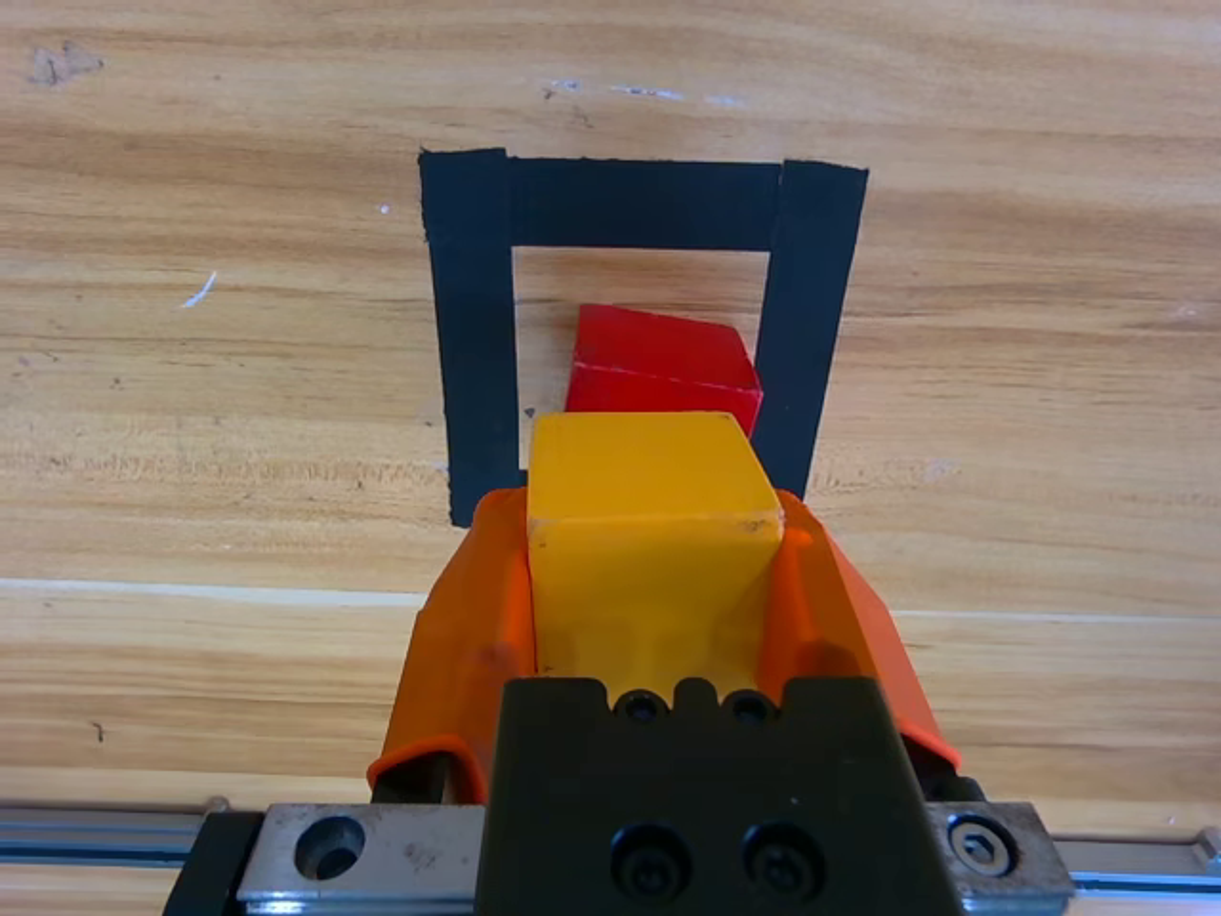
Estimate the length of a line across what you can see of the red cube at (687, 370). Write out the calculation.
Real size ~ 3.9 cm
Endpoints: (575, 356), (758, 380)
Size in the image = sqrt((758 - 575)**2 + (380 - 356)**2) = 185 px
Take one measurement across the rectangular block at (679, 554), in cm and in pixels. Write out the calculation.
Real size ~ 3.9 cm
Endpoints: (529, 560), (775, 551)
Size in the image = sqrt((775 - 529)**2 + (560 - 551)**2) = 246 px
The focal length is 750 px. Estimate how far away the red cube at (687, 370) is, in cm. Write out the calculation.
Distance from the camera = focal length * real size / size in the image = 750 * 3.9 / 185 = 15.8 cm
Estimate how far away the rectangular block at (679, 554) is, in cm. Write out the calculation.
Distance from the camera = focal length * real size / size in the image = 750 * 3.9 / 246 = 11.9 cm
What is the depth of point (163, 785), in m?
0.29
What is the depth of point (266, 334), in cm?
19.2
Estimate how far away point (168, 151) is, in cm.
17.0
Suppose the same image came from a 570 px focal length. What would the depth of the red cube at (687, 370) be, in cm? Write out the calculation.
Distance from the camera = focal length * real size / size in the image = 570 * 3.9 / 185 = 12.0 cm
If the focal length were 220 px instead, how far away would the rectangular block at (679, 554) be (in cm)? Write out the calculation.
Distance from the camera = focal length * real size / size in the image = 220 * 3.9 / 246 = 3.5 cm
